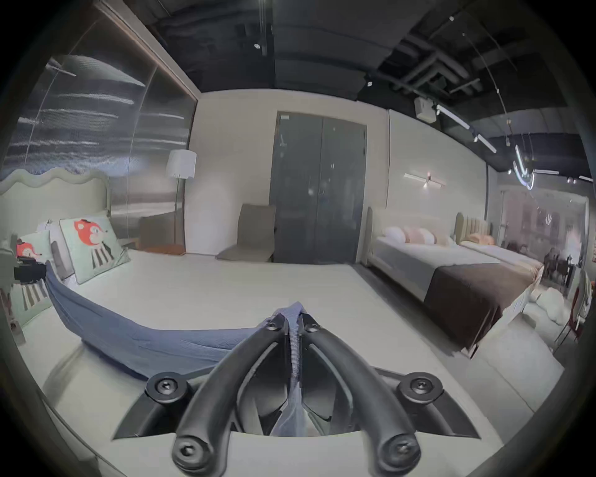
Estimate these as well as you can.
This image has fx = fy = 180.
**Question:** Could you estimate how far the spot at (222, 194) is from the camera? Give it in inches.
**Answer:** 94.8 in

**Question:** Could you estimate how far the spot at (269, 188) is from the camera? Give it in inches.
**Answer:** 97.5 in

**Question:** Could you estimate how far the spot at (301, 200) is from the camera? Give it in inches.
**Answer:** 100.8 in

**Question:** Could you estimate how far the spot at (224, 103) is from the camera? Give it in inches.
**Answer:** 83.4 in

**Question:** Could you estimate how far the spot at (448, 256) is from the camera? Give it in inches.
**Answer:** 60.6 in

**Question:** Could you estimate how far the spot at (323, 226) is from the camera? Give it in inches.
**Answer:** 105.2 in

